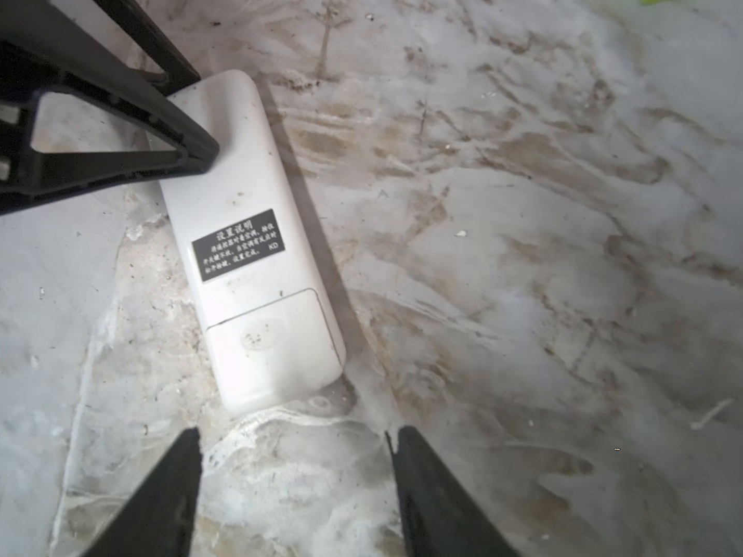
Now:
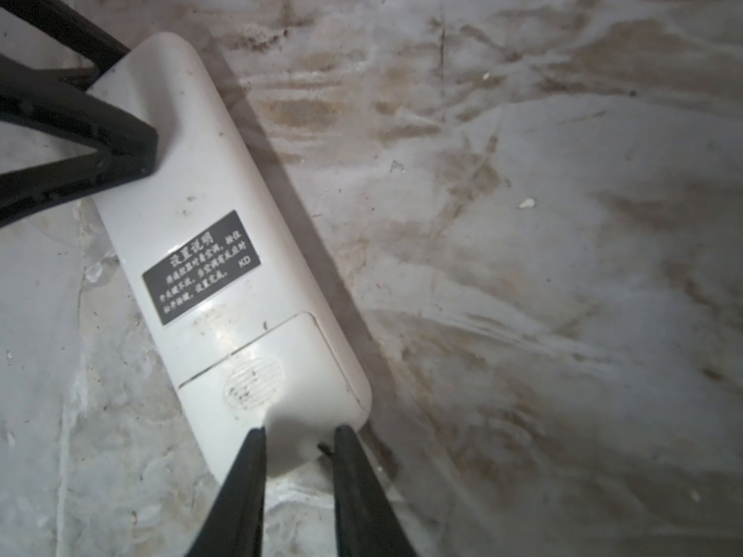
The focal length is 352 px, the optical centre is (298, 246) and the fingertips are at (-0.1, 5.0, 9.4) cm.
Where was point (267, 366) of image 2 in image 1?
[277, 322]
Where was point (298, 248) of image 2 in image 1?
[307, 239]
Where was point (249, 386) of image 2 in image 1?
[261, 334]
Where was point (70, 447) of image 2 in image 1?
[93, 371]
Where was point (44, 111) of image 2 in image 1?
[161, 122]
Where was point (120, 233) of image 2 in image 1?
[178, 209]
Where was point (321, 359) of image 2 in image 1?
[317, 322]
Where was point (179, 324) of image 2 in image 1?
[216, 282]
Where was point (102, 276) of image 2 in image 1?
[142, 236]
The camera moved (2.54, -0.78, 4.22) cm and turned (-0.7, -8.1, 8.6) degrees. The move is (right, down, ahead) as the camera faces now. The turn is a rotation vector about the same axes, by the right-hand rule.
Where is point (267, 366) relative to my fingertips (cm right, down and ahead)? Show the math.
Same point in image 1: (277, 322)
Lens distortion: small
Corrected for the turn = (277, 322) rotated by (0.7, 8.1, -8.6) degrees = (338, 316)
Parallax in x = 338 − 267 = 71 px
Pixels from centre = 338 − 298 = 40 px
Depth = (focal length × move right − pixels from centre × move ahead) ÷ parallax = (352 × 2.54 − 40 × 4.22) ÷ 71 = (894.08 − 168.8) ÷ 71 = 725.28 ÷ 71 = 10.2 cm
Right of the camera ≈ -0.9 cm
Down from the camera ≈ 3.3 cm
Offset = (right, down, depth) − fingertips = (-0.9, 3.3, 10.2) − (-0.1, 5.0, 9.4) = (-0.8, -1.7, 0.8) cm
Between the fingers? maybe
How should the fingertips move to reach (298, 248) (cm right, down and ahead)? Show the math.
Same point in image 1: (307, 239)
Lens distortion: small
Corrected for the turn = (307, 239) rotated by (0.7, 8.1, -8.6) degrees = (356, 230)
Parallax in x = 356 − 298 = 58 px
Pixels from centre = 356 − 298 = 58 px
Depth = (focal length × move right − pixels from centre × move ahead) ÷ parallax = (352 × 2.54 − 58 × 4.22) ÷ 58 = (894.08 − 244.76) ÷ 58 = 649.32 ÷ 58 = 11.2 cm
Right of the camera = (x − centre x) × depth ÷ focal length = (298 − 298) × 11.2 ÷ 352 = 0.0 cm
Down from the camera = (y − centre y) × depth ÷ focal length = (248 − 246) × 11.2 ÷ 352 = 0.1 cm
Offset = (right, down, depth) − fingertips = (0.0, 0.1, 11.2) − (-0.1, 5.0, 9.4) = (0.1, -4.9, 1.8) cm
Between the fingers? no
